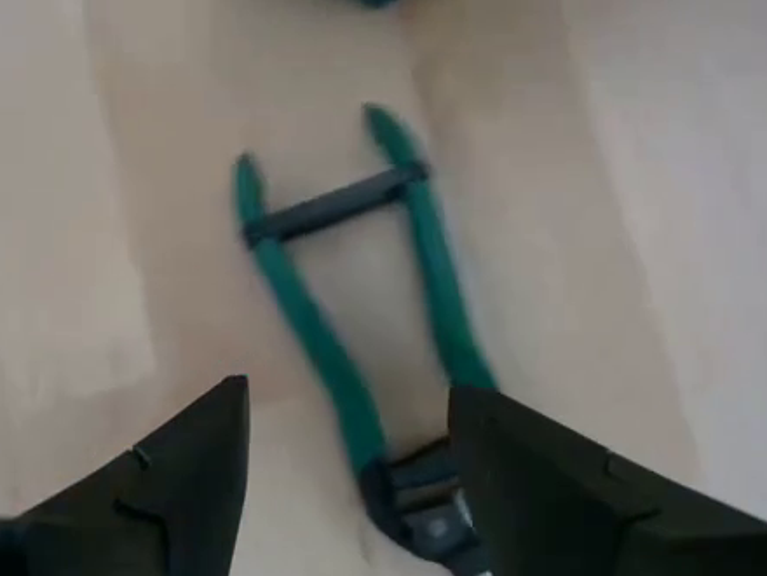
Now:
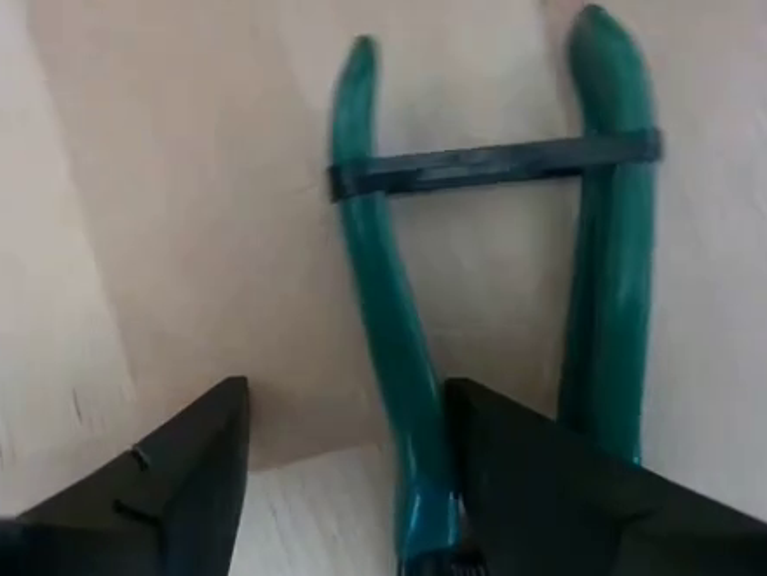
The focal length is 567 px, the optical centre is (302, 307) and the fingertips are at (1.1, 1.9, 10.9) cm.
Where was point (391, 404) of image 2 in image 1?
[318, 365]
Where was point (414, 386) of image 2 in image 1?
[329, 357]
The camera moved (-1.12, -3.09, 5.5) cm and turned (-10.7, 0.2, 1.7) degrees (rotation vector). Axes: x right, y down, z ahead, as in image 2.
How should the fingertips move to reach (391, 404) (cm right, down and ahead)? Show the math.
Same point in image 1: (318, 365)
Lens distortion: small
Without the rotation = (318, 365) rotated by (10.7, -0.2, -1.7) degrees = (316, 258)
Parallax in y = 258 - 404 = -146 px
Pixels from centre = 258 - 307 = -49 px
Depth = (focal length × move down - pixels from centre × move ahead) / parallax = (567 × (-3.09) - (-49) × 5.5) / (-146) = (-1752.03 - (-269.5)) / (-146) = -1482.53 / (-146) = 10.2 cm
Right of the camera = (x - centre x) × depth / focal length = (391 - 302) × 10.2 / 567 = 1.6 cm
Down from the camera = (y - centre y) × depth / focal length = (404 - 307) × 10.2 / 567 = 1.7 cm
Offset = (right, down, depth) - fingertips = (1.6, 1.7, 10.2) - (1.1, 1.9, 10.9) = (0.5, -0.2, -0.7) cm
Between the fingers? yes
